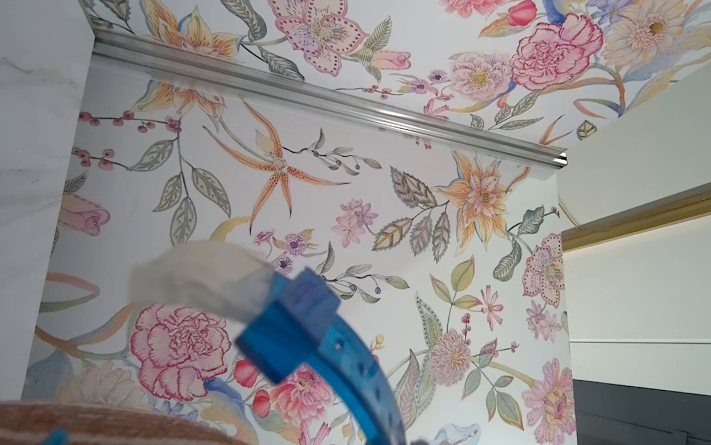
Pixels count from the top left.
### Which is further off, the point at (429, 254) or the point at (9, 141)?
The point at (429, 254).

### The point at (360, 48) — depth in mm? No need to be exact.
665 mm.

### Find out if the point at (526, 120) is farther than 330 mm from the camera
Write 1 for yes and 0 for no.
1

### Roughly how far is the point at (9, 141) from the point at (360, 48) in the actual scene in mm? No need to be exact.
459 mm.

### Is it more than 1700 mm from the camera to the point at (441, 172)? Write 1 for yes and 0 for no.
0

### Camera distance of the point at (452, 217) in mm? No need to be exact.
812 mm.

